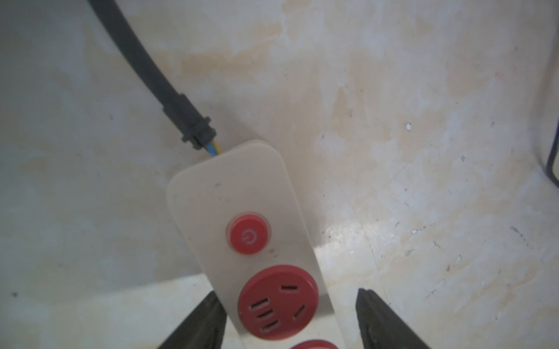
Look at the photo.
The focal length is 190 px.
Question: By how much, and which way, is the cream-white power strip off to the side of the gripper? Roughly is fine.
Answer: left by 19 millimetres

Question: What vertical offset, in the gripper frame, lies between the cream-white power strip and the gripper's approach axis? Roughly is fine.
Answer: up by 51 millimetres

